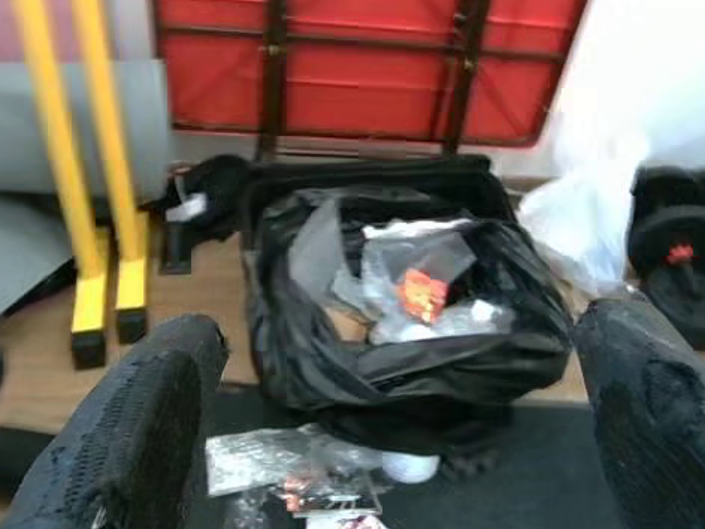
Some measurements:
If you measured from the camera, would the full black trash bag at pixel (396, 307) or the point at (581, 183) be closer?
full black trash bag at pixel (396, 307)
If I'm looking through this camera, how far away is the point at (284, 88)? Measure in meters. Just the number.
1.201
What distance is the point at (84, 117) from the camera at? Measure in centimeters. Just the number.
98.7
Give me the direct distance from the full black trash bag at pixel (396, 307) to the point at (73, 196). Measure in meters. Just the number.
0.564
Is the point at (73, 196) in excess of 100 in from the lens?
No
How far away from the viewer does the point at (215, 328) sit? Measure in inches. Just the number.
4.0
